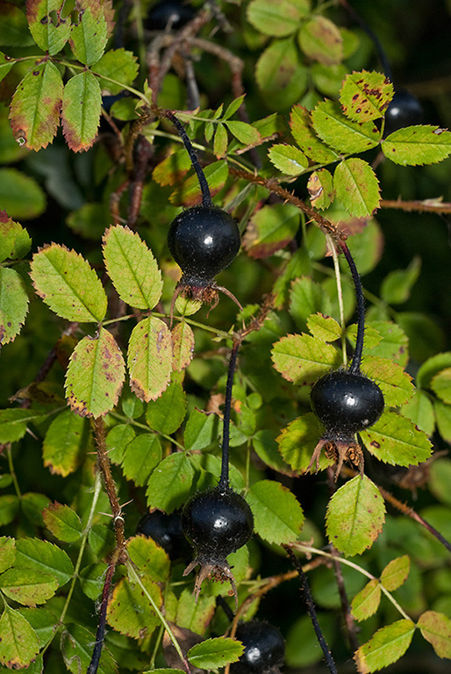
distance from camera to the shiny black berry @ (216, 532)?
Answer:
About 156 millimetres
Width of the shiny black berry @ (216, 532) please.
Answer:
About 12 millimetres
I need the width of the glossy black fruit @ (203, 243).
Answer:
About 12 millimetres
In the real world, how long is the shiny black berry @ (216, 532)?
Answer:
About 19 millimetres
